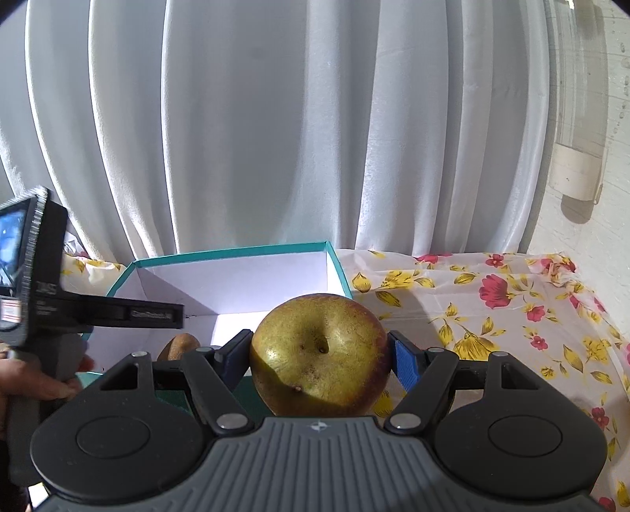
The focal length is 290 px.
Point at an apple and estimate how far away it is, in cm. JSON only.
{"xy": [319, 354], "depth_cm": 11.1}
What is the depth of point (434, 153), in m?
0.448
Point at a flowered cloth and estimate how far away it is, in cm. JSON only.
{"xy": [491, 299], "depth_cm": 42.8}
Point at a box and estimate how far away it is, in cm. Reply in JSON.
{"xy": [236, 252], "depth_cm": 37.7}
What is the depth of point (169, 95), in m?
0.343
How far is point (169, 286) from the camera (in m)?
0.389
